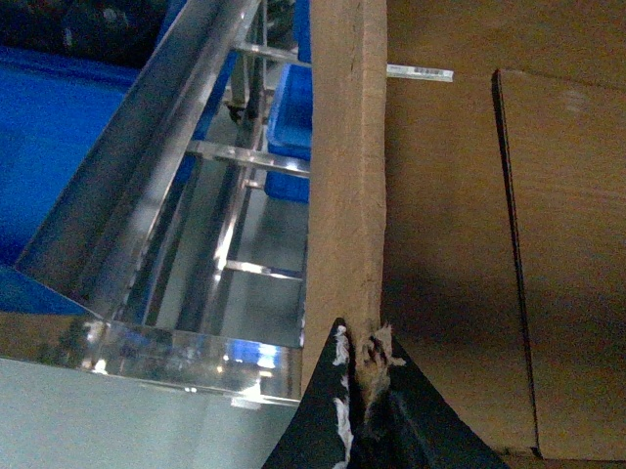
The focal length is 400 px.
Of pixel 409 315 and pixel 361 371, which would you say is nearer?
pixel 361 371

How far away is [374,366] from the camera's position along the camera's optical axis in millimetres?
76

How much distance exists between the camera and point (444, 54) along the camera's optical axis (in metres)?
0.310

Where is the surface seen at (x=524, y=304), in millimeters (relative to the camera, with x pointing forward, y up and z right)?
(265, -41, 136)

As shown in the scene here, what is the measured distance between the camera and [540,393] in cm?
24.7

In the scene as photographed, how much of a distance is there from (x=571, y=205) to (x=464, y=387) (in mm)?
160

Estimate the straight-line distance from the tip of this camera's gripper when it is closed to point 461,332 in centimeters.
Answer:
17.7

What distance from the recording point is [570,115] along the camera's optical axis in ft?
1.021

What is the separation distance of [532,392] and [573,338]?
4.8 cm

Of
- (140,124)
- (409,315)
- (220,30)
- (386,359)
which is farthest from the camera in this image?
(220,30)

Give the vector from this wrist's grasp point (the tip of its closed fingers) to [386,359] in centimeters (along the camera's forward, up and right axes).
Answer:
(-2.5, 0.1, 0.3)

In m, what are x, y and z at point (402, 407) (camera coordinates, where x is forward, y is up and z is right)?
(0.068, -0.028, 0.014)

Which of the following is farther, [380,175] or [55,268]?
[55,268]

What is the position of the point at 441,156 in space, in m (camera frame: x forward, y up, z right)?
(0.295, 0.066, 0.089)

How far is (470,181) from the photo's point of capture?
290 mm

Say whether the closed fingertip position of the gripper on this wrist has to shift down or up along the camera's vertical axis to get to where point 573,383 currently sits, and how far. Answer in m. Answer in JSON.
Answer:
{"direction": "down", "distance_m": 0.067}

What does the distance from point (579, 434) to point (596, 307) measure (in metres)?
0.085

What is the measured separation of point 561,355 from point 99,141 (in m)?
0.376

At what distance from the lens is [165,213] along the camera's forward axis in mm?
392

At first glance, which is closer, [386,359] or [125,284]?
[386,359]

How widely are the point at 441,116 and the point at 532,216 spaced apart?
0.101 metres

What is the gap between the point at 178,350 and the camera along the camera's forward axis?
0.924ft

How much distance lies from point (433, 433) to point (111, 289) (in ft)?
0.996

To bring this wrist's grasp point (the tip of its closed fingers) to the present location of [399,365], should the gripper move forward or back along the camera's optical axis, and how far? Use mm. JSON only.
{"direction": "back", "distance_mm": 26}

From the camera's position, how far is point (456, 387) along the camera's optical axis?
244mm

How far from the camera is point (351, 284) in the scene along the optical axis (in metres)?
0.086

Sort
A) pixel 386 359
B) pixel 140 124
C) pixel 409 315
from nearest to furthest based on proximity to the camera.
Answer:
pixel 386 359, pixel 409 315, pixel 140 124
